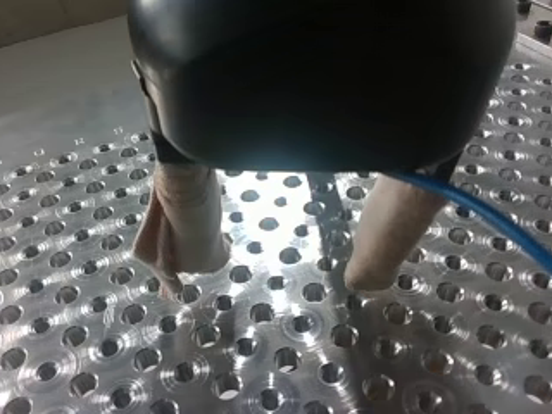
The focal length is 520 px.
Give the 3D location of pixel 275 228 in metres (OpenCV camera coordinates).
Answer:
(0.000, 0.009, 0.207)

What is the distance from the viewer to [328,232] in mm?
204

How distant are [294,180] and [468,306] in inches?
3.59

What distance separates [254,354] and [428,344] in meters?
0.054

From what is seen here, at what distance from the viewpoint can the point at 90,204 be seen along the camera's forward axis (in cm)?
22.8

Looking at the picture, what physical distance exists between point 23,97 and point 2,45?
0.508m

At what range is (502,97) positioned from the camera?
26.8cm

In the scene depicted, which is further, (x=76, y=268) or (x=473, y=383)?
(x=76, y=268)

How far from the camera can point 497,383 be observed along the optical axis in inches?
5.95

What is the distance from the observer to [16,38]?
2.210 metres

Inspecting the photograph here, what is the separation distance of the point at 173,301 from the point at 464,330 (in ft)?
0.319

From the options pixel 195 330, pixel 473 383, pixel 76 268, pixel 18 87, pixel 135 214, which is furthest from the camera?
pixel 18 87

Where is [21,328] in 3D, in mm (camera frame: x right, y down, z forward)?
(-88, 42, 179)

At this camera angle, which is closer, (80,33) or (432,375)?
(432,375)

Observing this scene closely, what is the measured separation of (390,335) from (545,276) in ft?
0.194

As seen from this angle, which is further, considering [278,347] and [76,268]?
[76,268]

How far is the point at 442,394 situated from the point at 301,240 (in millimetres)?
76

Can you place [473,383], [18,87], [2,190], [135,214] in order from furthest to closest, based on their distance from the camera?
[18,87]
[2,190]
[135,214]
[473,383]

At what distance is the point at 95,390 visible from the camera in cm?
15.8

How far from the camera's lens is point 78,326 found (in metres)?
0.178

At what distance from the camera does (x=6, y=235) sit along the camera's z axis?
216mm

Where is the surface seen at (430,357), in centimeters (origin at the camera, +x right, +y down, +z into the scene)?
(4.7, 4.6, 15.9)

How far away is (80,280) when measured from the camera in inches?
7.63
